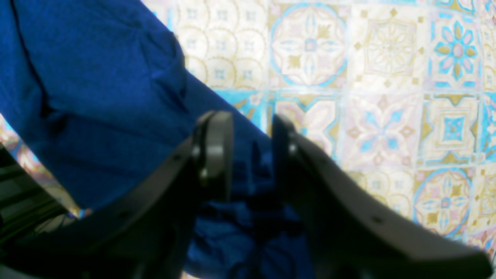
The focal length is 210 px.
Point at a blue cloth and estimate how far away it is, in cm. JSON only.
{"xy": [104, 99], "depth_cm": 17.8}
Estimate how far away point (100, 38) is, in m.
0.191
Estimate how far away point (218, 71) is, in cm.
21.3
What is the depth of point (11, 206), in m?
0.216
